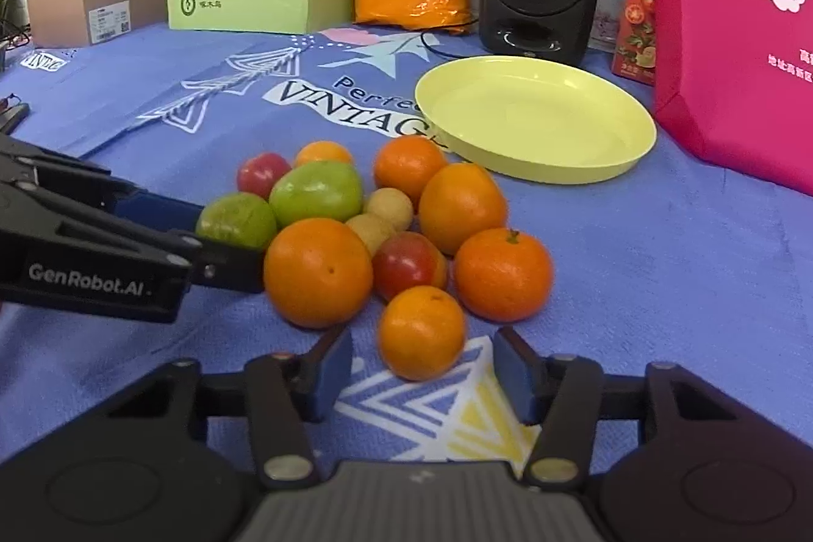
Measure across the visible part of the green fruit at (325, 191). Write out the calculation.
Actual span ~ 4.5 cm
Endpoints: (270, 196), (362, 188)
Apparent span = sqrt((362 - 270)**2 + (196 - 188)**2) = 92 px
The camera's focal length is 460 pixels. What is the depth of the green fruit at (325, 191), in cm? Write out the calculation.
Distance = focal length * actual span / apparent span = 460 * 4.5 / 92 = 22.5 cm
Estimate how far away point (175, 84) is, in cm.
37.3
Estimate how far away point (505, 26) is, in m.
0.448
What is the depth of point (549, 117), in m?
0.340
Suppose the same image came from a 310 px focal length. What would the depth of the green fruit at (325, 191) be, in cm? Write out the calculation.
Distance = focal length * actual span / apparent span = 310 * 4.5 / 92 = 15.2 cm
